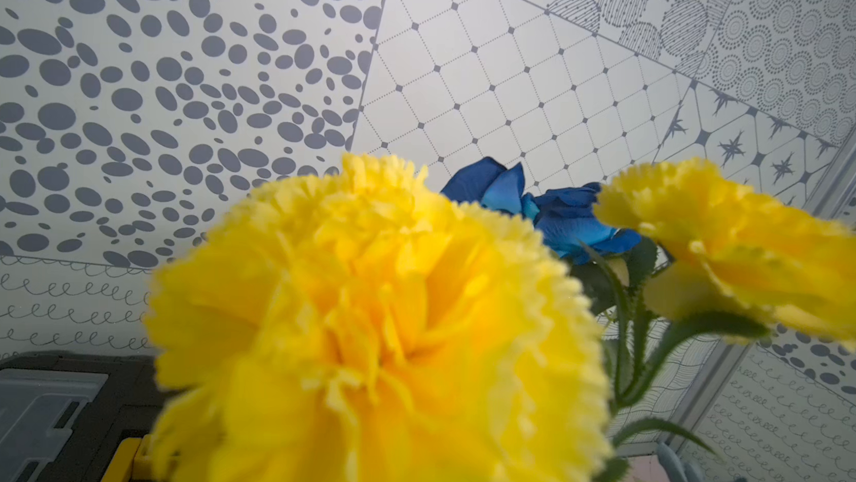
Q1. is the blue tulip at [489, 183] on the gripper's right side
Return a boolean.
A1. True

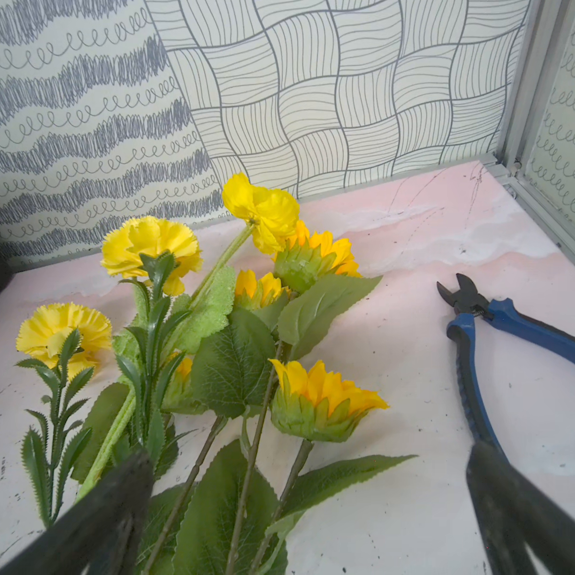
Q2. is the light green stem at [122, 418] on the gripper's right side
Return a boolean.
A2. False

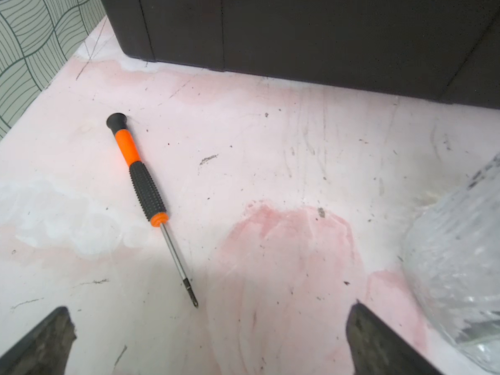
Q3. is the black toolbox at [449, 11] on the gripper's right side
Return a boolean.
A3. True

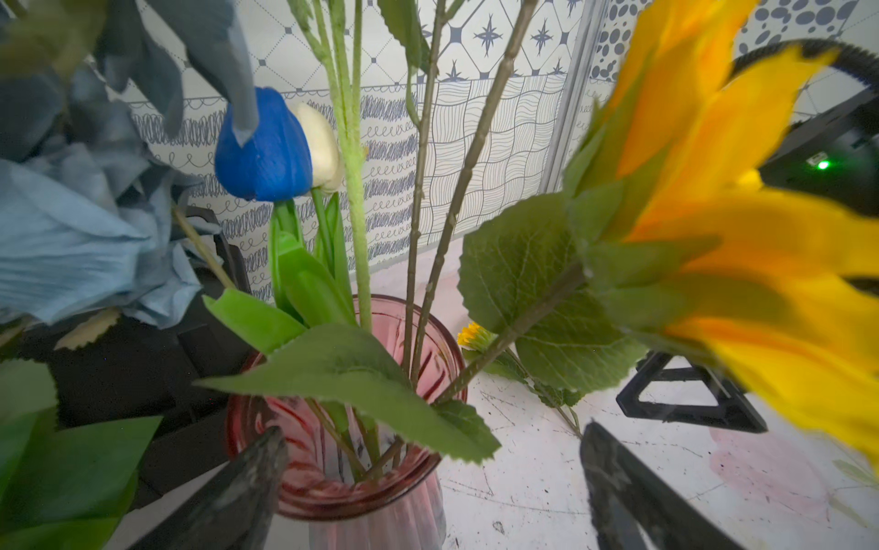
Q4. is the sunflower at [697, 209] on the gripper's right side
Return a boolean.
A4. True

